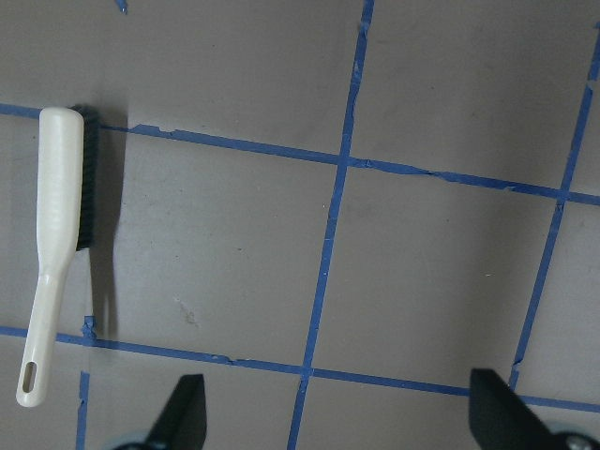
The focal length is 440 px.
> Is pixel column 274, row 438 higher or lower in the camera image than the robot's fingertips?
Pixel column 274, row 438 is lower in the camera image.
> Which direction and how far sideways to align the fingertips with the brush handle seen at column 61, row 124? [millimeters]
Close to 230 mm left.
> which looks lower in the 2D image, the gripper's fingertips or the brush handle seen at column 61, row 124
The gripper's fingertips are lower in the 2D image.
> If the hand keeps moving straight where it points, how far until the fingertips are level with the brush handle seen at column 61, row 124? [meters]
0.25 m forward.
